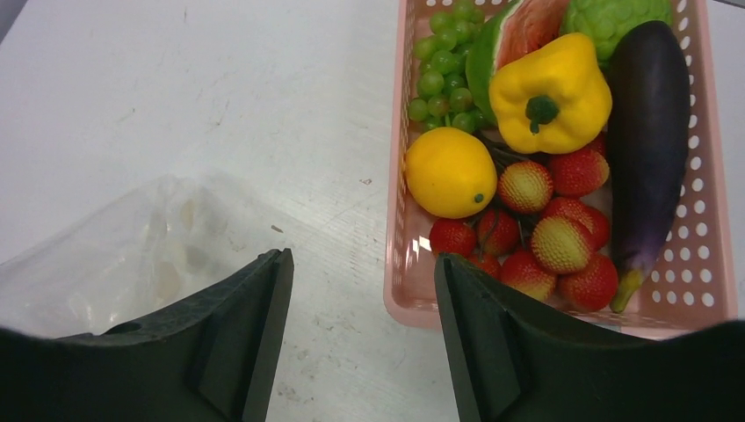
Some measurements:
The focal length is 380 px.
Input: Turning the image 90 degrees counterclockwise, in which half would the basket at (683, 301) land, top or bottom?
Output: top
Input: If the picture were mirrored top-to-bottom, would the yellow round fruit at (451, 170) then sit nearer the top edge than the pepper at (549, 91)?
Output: yes
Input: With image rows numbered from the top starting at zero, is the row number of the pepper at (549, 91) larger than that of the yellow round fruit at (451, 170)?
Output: no
